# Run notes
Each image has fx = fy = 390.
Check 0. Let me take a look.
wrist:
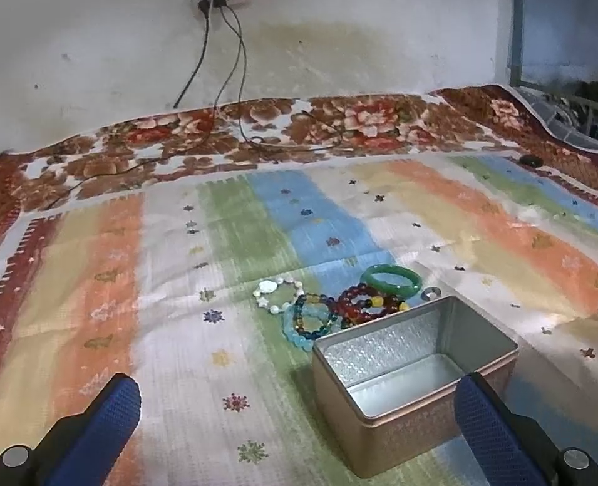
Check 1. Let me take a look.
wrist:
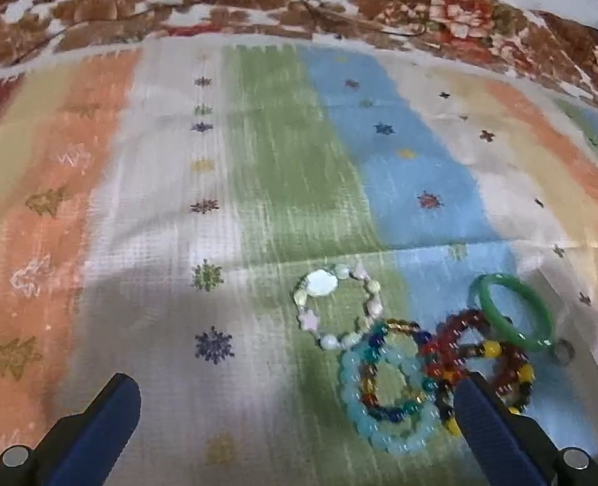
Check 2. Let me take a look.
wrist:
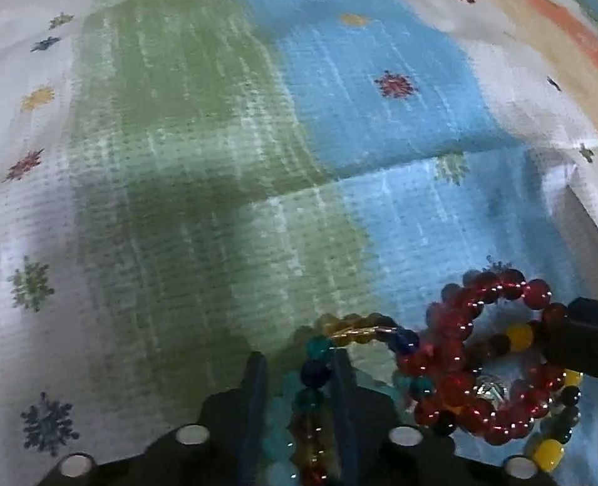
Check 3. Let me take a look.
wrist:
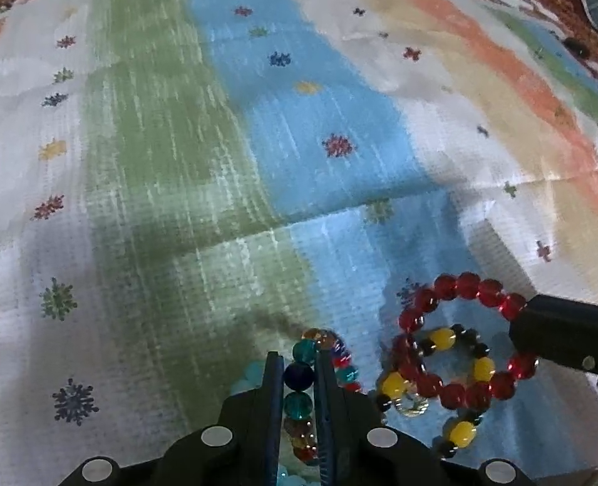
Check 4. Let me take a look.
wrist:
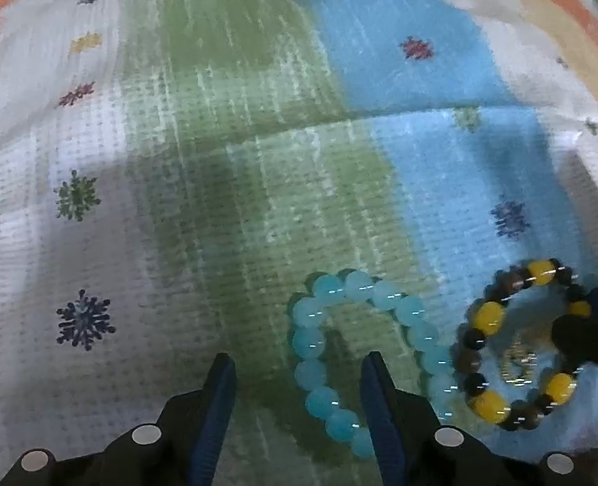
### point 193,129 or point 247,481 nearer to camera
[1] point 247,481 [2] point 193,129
1

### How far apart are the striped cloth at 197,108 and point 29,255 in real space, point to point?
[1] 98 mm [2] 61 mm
1

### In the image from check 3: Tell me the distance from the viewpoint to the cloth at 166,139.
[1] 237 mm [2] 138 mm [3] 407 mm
1

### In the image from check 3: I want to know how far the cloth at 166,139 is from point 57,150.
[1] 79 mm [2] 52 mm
1

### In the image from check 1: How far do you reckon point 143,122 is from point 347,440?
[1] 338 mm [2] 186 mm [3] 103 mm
1

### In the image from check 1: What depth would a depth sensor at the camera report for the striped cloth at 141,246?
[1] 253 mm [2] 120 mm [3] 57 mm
1

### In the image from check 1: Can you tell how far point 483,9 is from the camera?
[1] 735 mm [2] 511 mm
1

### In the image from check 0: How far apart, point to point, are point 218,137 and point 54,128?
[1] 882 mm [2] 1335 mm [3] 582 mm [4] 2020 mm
3

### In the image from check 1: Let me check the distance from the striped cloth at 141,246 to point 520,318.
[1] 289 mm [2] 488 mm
1

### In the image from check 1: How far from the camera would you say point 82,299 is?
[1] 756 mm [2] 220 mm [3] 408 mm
2

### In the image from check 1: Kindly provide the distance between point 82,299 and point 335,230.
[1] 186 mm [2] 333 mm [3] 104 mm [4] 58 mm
1

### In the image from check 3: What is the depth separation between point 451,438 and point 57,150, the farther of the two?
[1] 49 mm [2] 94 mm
1

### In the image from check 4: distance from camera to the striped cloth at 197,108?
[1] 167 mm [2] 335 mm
1

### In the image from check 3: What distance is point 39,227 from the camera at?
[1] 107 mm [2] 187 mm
2

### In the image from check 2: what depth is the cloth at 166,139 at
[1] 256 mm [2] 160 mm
2

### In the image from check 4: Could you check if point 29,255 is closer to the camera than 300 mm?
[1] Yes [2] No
1

